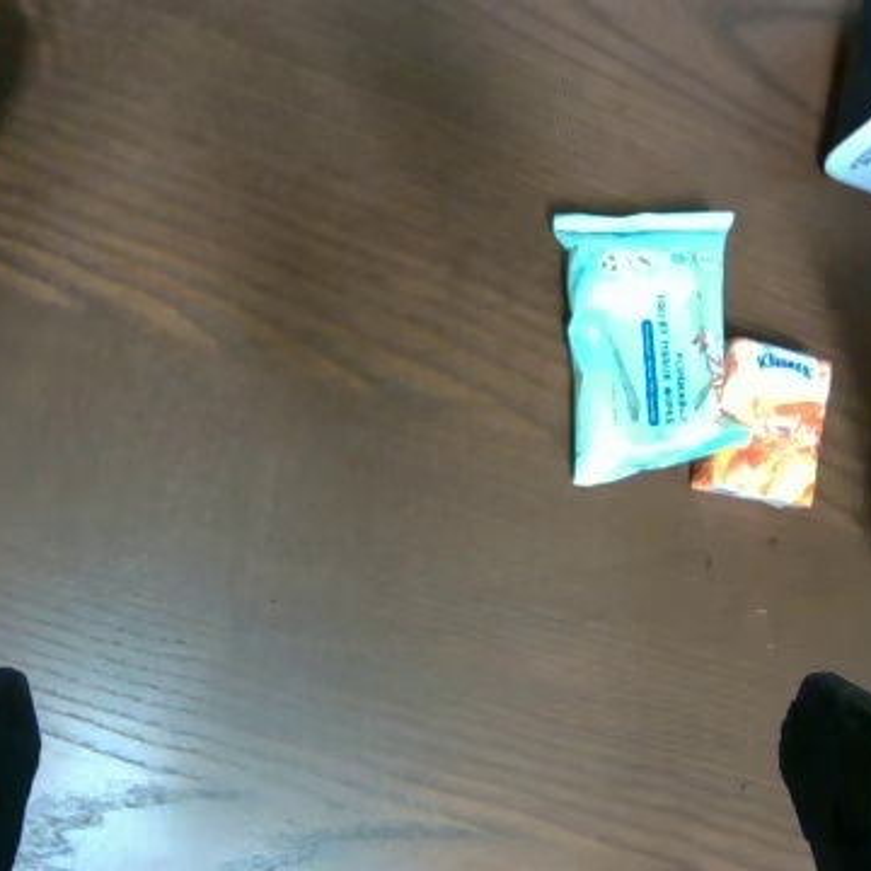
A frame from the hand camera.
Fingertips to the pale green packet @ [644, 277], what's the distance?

Around 31.4 centimeters

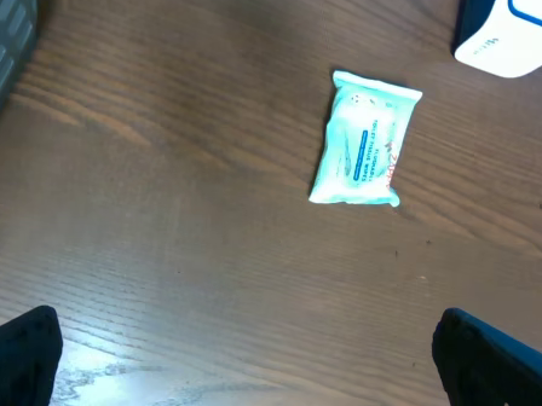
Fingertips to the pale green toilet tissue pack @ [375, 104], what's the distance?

Around 31.9 centimeters

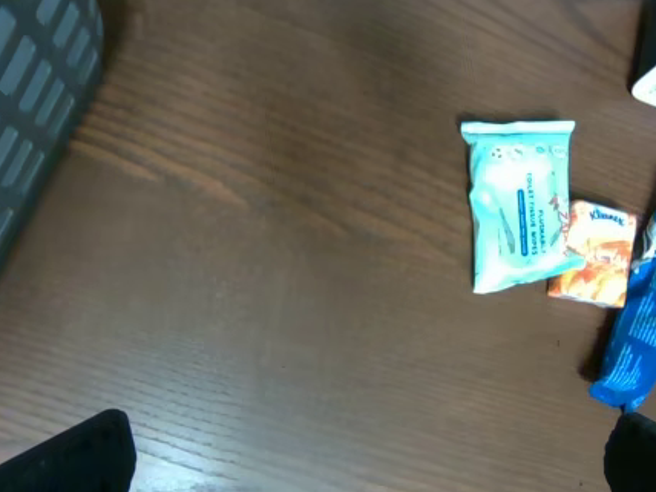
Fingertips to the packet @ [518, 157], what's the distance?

Around 31.6 centimeters

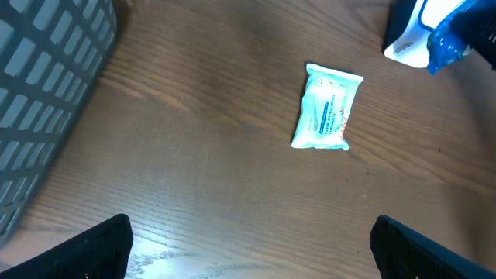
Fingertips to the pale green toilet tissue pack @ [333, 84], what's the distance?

Around 31.9 centimeters

